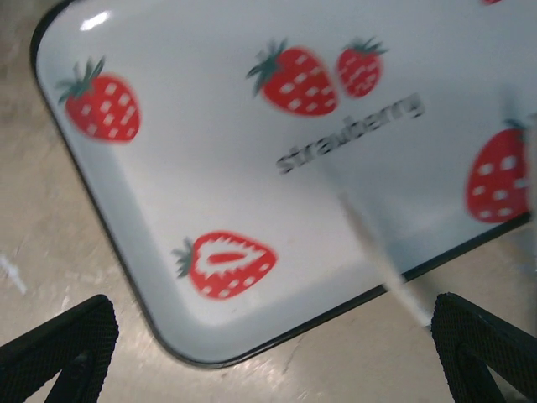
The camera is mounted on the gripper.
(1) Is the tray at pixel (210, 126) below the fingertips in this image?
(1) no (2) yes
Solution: (1) no
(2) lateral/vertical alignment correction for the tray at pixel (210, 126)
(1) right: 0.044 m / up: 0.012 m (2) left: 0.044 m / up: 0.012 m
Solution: (2) left: 0.044 m / up: 0.012 m
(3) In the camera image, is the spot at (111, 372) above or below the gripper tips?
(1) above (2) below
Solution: (2) below
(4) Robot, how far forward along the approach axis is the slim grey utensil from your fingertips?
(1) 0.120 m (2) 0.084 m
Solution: (1) 0.120 m
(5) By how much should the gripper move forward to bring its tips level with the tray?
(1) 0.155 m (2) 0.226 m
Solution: (1) 0.155 m
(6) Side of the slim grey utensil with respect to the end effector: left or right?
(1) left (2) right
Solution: (2) right
